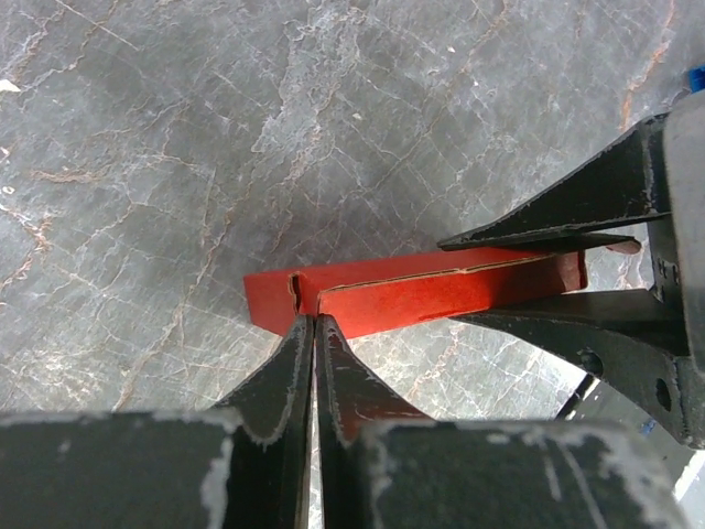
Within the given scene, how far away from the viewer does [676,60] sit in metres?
0.354

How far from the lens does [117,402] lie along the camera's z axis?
0.669ft

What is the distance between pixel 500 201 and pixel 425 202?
0.052 metres

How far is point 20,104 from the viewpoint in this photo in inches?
7.32

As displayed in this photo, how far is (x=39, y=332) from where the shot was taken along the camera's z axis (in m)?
0.191

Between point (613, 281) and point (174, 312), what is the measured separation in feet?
0.926

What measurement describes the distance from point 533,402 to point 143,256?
0.806 feet

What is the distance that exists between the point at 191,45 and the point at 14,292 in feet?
0.436

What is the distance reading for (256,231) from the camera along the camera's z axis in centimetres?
22.9

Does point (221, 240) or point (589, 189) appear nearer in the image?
point (589, 189)

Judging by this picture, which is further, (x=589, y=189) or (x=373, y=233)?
(x=373, y=233)

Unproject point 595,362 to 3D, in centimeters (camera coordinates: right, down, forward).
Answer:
(7.3, 2.9, 14.8)

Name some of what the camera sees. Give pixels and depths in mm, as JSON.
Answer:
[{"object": "box", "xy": [419, 292], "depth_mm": 171}]

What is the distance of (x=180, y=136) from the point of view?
213mm

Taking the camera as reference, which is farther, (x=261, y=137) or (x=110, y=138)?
(x=261, y=137)

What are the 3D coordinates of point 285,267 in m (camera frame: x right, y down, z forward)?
(-0.034, 0.001, 0.235)

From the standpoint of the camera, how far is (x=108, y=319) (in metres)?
0.202

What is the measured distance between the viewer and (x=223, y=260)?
0.222m
